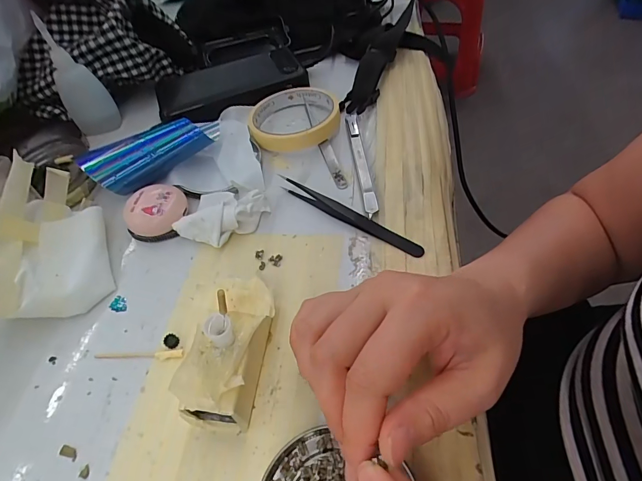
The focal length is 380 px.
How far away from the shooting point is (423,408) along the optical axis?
6.10 inches

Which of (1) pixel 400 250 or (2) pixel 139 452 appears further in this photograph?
(1) pixel 400 250

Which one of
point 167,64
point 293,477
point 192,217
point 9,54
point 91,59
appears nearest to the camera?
point 293,477

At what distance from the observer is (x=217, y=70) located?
0.422 metres

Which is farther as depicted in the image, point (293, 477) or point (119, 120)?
point (119, 120)

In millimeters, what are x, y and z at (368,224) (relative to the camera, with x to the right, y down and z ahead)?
(36, -12, 292)

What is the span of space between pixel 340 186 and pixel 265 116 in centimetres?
12.6

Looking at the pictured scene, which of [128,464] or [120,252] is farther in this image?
[120,252]

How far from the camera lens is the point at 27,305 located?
25.0cm

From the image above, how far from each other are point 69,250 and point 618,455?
1.325 ft

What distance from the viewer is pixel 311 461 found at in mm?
202

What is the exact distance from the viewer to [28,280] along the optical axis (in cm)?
25.2

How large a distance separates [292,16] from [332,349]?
1.512 feet

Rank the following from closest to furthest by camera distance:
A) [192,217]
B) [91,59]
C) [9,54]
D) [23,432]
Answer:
[23,432] < [192,217] < [9,54] < [91,59]

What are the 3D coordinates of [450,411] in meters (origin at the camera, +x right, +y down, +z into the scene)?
(0.052, 0.070, 0.156)

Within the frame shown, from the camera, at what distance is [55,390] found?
239 millimetres

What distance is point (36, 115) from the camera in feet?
1.345

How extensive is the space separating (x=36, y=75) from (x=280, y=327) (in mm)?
381

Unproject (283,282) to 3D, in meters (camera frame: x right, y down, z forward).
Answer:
(-0.027, 0.030, 0.273)

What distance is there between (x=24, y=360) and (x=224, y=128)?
24.4 cm

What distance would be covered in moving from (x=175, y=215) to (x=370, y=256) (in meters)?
0.155

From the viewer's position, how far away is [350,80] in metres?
0.477

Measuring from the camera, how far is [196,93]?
40.2 centimetres
